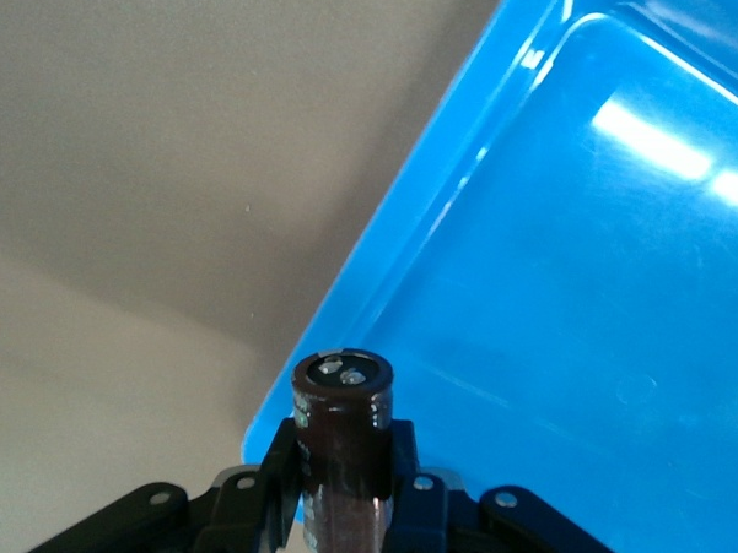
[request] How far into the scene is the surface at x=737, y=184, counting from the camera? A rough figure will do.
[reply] Maybe 17 cm.
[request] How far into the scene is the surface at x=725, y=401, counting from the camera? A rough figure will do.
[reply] Maybe 20 cm.
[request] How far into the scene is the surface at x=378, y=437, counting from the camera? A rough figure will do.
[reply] Maybe 13 cm.
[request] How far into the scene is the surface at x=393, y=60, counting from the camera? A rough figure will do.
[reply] Maybe 17 cm.
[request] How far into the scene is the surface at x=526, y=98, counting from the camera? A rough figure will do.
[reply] Maybe 16 cm.
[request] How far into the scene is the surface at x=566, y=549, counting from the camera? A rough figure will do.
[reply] Maybe 9 cm.
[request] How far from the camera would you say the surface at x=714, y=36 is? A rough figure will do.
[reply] It's 14 cm away.
